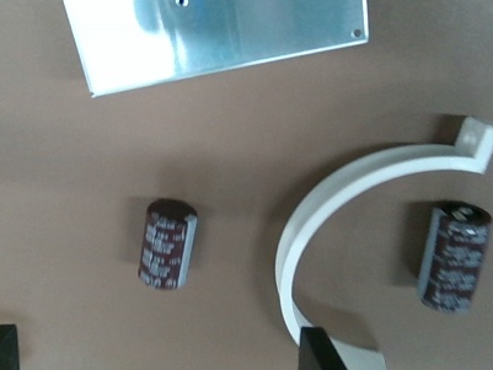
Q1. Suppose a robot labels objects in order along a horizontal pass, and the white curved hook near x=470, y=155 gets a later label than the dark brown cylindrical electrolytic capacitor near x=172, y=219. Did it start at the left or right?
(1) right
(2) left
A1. 2

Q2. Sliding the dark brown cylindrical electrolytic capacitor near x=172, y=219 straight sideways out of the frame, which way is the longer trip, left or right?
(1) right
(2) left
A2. 1

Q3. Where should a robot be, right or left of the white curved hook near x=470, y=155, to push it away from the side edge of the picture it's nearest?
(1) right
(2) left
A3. 1

